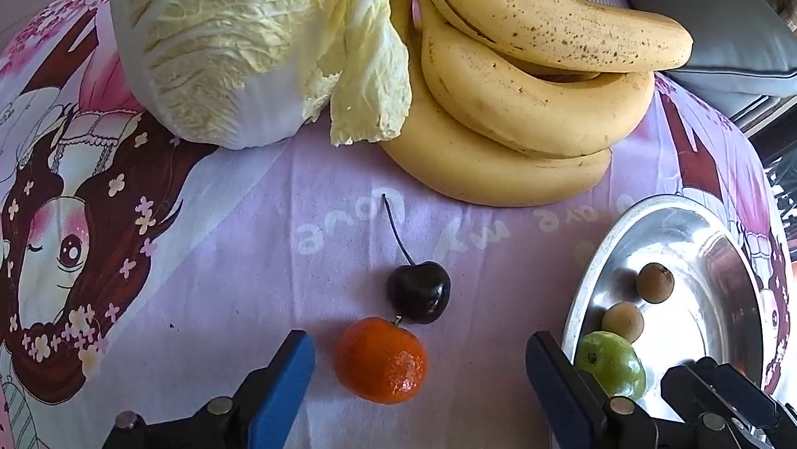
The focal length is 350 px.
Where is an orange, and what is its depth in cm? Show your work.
Position in the image: (380, 361)
Edges: (337, 339), (422, 383)
Apparent size = √((422 - 337)² + (383 - 339)²) = 96 px
True size ≈ 3.7 cm
Depth = focal length × true size / apparent size = 350 × 3.7 / 96 = 13.5 cm
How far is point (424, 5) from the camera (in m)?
0.12
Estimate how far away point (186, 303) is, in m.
0.14
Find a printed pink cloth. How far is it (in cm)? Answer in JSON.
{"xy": [137, 266], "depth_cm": 13.4}
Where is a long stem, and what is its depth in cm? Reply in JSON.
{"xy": [383, 194], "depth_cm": 17.0}
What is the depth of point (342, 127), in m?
0.11
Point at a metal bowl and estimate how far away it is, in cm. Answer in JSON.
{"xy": [710, 315], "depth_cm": 20.1}
